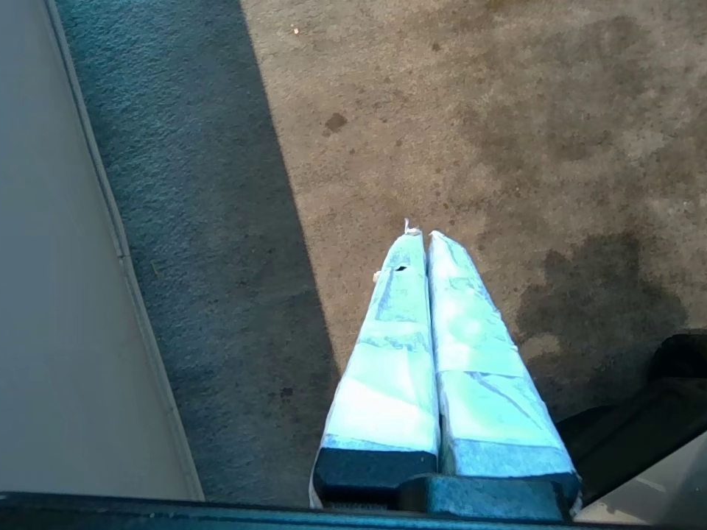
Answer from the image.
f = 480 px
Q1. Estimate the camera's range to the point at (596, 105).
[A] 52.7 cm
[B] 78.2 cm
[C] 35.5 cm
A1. A

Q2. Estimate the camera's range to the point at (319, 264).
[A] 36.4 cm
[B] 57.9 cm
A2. B

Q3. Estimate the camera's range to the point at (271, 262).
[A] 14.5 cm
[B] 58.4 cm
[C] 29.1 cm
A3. B

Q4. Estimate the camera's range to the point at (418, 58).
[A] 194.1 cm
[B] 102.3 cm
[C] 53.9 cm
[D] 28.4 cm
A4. C

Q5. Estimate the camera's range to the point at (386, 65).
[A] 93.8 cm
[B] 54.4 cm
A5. B

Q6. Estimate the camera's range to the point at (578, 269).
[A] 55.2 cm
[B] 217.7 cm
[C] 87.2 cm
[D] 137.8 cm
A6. A

